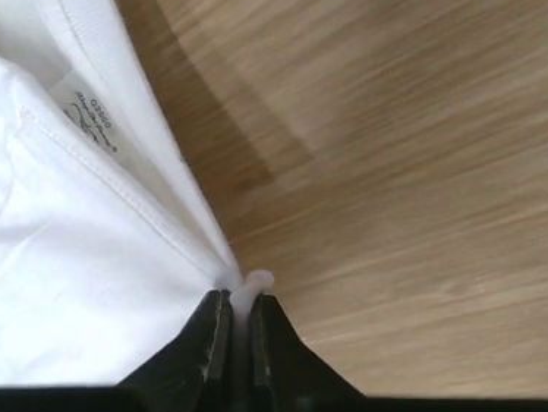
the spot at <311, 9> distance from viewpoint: 0.137 metres
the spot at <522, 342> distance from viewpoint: 0.156 metres
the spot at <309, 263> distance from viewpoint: 0.171 metres
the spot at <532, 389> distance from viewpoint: 0.161 metres
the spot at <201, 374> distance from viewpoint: 0.087 metres
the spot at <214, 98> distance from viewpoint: 0.158 metres
